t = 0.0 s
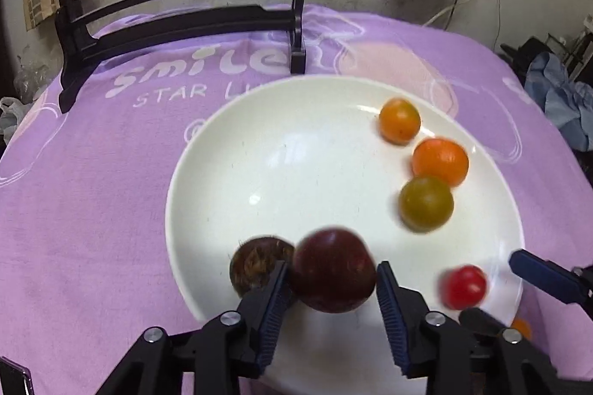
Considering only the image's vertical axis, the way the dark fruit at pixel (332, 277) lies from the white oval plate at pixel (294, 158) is down.
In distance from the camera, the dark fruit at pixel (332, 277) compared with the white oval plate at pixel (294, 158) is closer.
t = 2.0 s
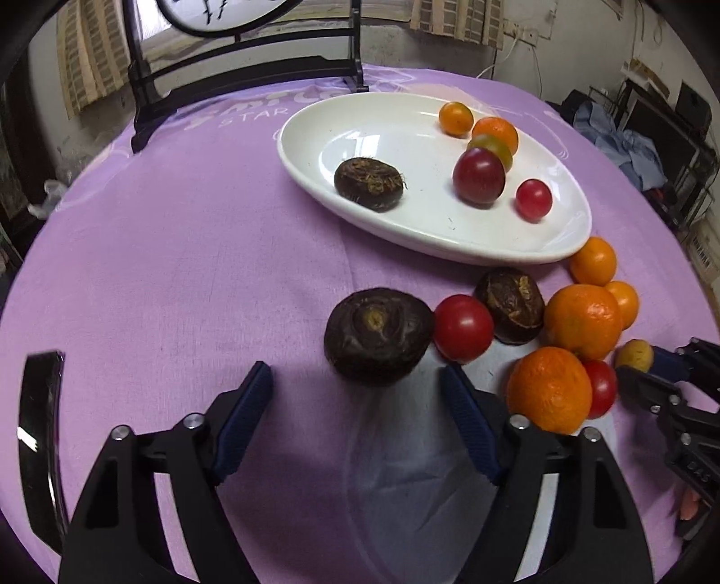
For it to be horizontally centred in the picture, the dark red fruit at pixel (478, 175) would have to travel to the left.
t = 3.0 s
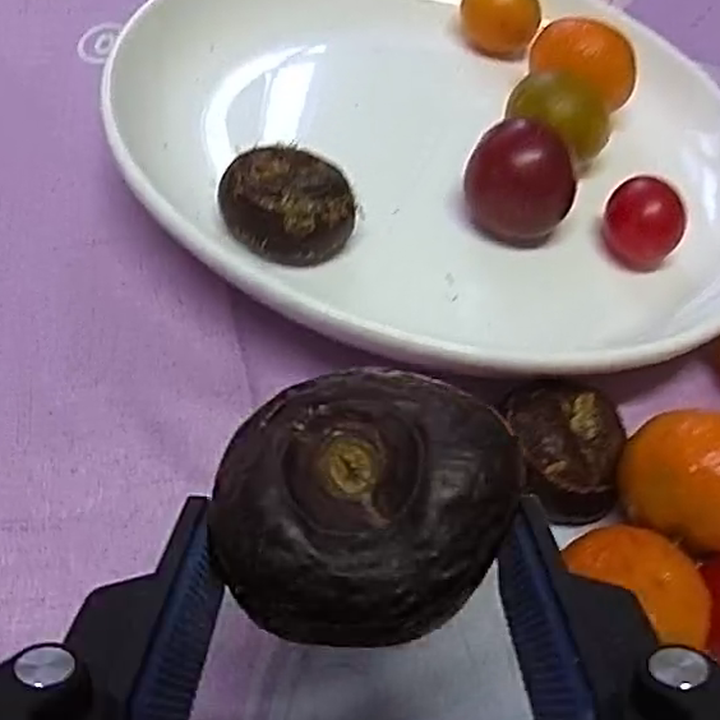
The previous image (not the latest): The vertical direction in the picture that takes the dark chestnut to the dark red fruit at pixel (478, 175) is up.
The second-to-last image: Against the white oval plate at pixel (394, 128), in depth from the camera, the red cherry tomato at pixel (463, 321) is closer.
